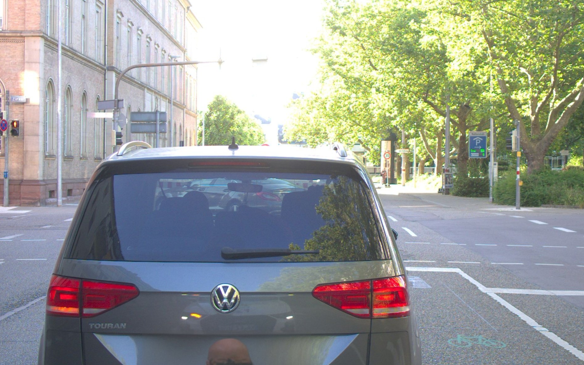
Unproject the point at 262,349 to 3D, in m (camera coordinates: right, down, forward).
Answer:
(-0.12, 0.69, 4.45)

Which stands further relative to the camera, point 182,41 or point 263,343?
point 182,41

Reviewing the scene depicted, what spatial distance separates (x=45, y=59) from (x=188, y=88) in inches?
1541

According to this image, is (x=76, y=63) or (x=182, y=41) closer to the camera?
(x=76, y=63)

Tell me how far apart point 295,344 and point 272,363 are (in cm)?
13

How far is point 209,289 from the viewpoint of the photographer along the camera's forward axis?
440cm

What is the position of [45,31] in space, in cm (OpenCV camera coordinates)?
(-852, -519, 3675)

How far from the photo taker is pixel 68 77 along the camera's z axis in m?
40.0

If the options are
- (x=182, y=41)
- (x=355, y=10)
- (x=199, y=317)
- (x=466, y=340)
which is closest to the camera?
(x=199, y=317)

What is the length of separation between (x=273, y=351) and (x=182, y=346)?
38 centimetres

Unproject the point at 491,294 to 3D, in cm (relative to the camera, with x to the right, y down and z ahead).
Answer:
(246, 137, 1318)

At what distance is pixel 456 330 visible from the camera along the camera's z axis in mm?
10077

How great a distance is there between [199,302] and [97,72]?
138 feet

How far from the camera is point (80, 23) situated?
42.4m

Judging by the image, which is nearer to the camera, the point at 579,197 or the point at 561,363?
the point at 561,363

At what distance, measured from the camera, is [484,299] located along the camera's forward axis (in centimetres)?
1263

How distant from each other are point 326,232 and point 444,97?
61876 millimetres

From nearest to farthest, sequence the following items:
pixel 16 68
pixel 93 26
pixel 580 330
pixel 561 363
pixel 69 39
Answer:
pixel 561 363 < pixel 580 330 < pixel 16 68 < pixel 69 39 < pixel 93 26

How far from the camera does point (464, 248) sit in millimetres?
20175

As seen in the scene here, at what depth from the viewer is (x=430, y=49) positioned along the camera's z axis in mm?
57358

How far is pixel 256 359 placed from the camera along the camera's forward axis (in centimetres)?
444

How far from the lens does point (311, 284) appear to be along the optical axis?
4410 mm

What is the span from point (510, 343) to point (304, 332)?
5.53 meters
